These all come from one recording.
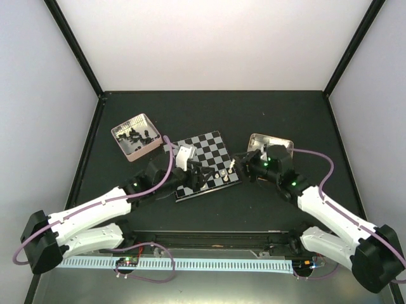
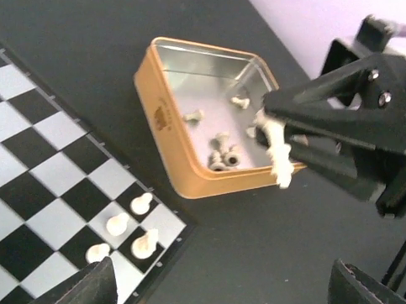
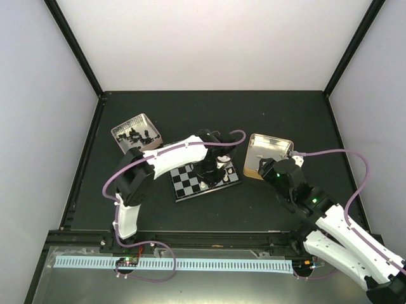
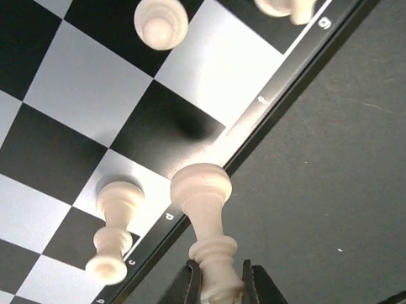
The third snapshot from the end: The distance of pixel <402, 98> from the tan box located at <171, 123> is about 229 millimeters.
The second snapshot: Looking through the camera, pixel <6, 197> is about 254 millimeters away.
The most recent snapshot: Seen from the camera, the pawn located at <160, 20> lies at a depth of 85 millimeters.
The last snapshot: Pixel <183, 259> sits 174 millimeters from the camera.
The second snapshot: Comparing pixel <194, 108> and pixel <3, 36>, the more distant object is pixel <194, 108>.
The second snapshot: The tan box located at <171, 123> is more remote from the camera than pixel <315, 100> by 158 millimeters.
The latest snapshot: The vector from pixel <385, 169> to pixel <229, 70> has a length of 97 millimeters.
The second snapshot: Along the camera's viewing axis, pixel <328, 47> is 677 millimeters out.
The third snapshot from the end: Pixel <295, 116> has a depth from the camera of 175 millimeters.
